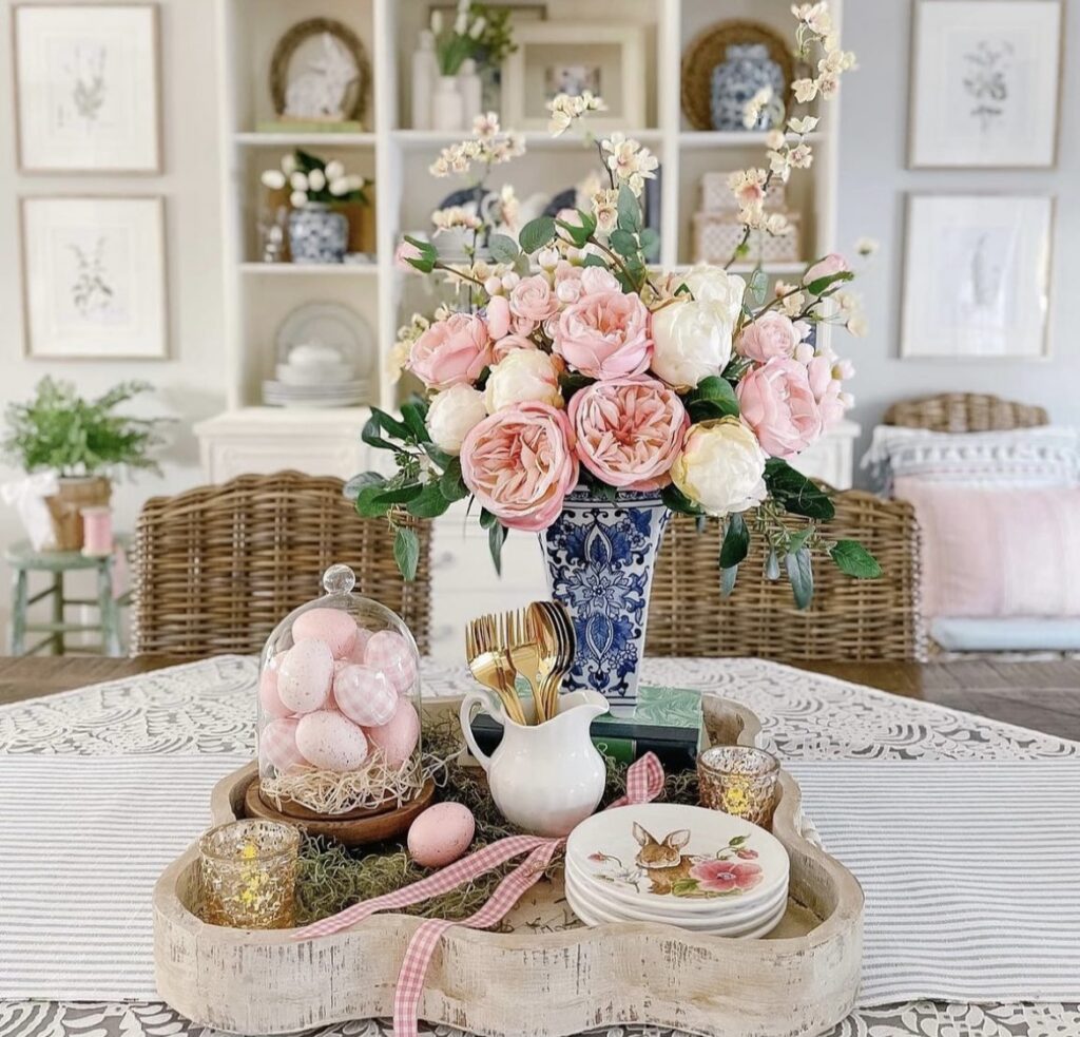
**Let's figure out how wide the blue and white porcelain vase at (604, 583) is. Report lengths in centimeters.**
The true width of the blue and white porcelain vase at (604, 583) is 10.7 centimeters.

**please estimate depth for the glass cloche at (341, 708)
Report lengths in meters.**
The camera is separated from the glass cloche at (341, 708) by 1.892 meters.

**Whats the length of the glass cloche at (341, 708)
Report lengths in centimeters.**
The estimate for the length of the glass cloche at (341, 708) is 24.6 centimeters.

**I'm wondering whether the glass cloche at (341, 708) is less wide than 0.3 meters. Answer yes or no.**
yes

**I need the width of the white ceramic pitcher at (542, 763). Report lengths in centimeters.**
Side to side, the width of the white ceramic pitcher at (542, 763) is about 14.1 centimeters.

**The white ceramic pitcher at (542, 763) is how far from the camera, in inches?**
From the lens, the white ceramic pitcher at (542, 763) is about 74.0 inches away.

